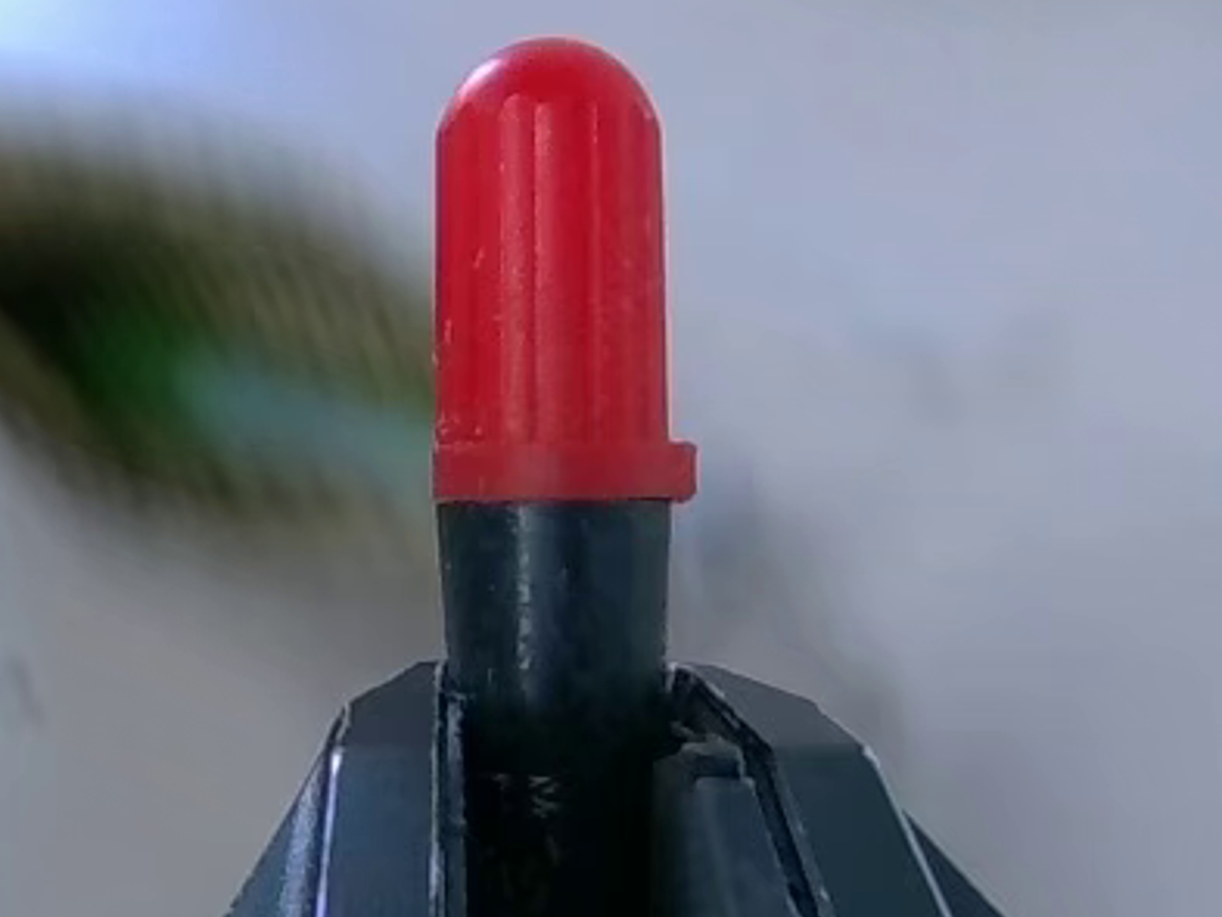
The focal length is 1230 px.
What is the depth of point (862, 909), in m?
0.065
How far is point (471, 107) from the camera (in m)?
0.090
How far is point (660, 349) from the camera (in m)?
0.089
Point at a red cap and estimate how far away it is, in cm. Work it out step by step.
Location: (555, 299)
Endpoints: (564, 41), (564, 498)
Apparent size = 498 − 41 = 457 px
Actual size ≈ 3.4 cm
Distance = focal length × actual size ÷ apparent size = 1230 × 3.4 ÷ 457 = 9.2 cm
